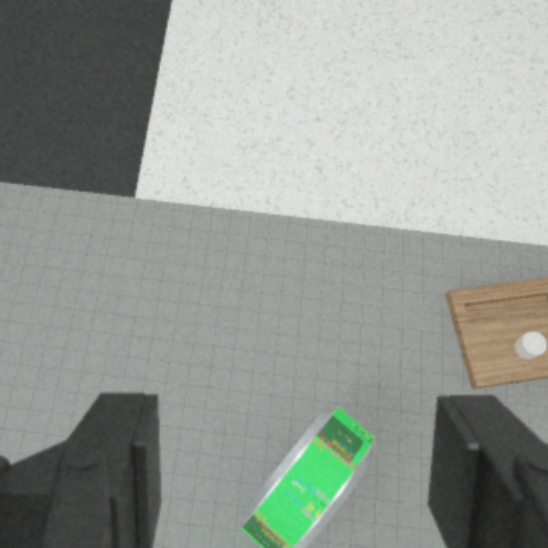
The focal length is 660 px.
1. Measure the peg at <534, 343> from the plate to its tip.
Approx. 12 mm
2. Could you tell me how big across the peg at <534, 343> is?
Approx. 15 mm
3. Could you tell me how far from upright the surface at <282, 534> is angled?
Approx. 41 deg
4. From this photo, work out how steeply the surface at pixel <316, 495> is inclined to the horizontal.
Approx. 11 deg
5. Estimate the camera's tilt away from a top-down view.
Approx. 22 deg
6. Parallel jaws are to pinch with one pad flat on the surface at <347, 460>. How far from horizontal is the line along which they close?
Approx. 68 deg
